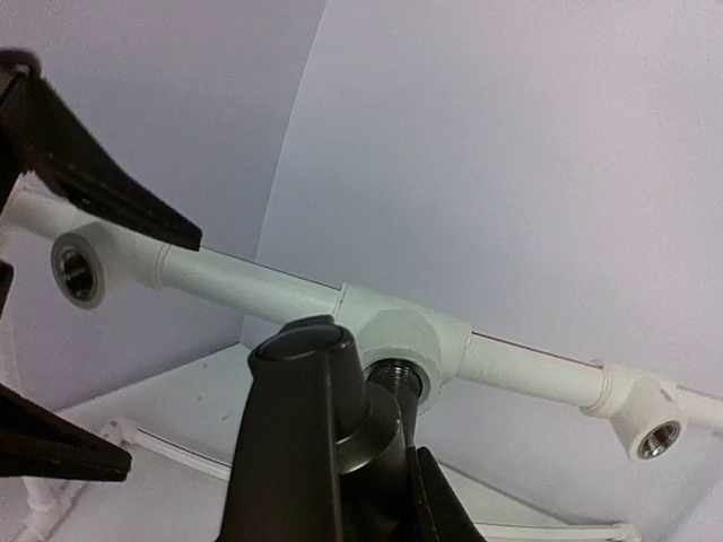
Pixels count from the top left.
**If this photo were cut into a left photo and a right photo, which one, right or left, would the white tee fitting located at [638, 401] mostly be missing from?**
Left.

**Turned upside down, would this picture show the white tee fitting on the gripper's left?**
Yes.

